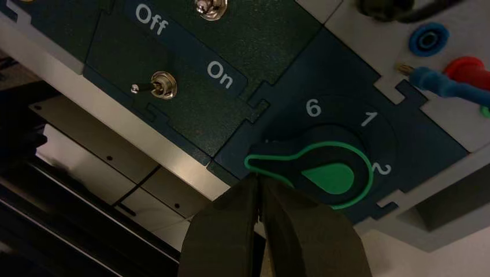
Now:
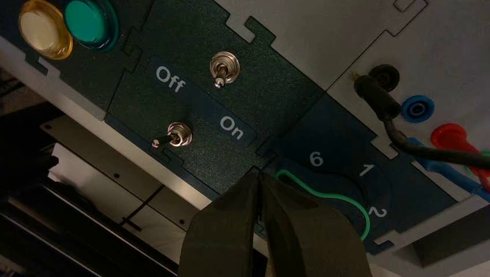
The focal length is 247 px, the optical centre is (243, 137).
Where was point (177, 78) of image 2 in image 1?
[158, 17]
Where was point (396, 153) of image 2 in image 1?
[402, 97]
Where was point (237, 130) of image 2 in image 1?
[226, 77]
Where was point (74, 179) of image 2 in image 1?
[65, 161]
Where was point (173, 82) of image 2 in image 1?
[154, 23]
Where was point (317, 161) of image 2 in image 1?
[314, 111]
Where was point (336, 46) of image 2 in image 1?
out of view
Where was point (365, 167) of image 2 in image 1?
[367, 115]
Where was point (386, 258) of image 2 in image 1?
[389, 223]
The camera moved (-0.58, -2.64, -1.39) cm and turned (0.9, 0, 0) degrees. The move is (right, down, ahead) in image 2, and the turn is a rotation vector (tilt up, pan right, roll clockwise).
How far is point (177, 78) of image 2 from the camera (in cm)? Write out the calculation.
In image 1: (158, 17)
Lens distortion: small
Corrected for the turn = (158, 17) rotated by (-0.9, 0, 0) degrees = (159, 22)
Shift in y = 22 - 78 = -56 px
Pixels from centre = 22 - 137 = -115 px
Depth = (focal length · move down - pixels from centre · move ahead) / shift = (247 · (-2.64) - (-115) · (-1.39)) / (-56) = (-652.08 - 159.85) / (-56) = -811.93 / (-56) = 14.5 cm
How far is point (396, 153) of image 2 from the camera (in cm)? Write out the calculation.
In image 1: (402, 97)
Lens distortion: small
Corrected for the turn = (402, 97) rotated by (-0.9, 0, 0) degrees = (402, 101)
Shift in y = 101 - 153 = -52 px
Pixels from centre = 101 - 137 = -36 px
Depth = (focal length · move down - pixels from centre · move ahead) / shift = (247 · (-2.64) - (-36) · (-1.39)) / (-52) = (-652.08 - 50.04) / (-52) = -702.12 / (-52) = 13.5 cm
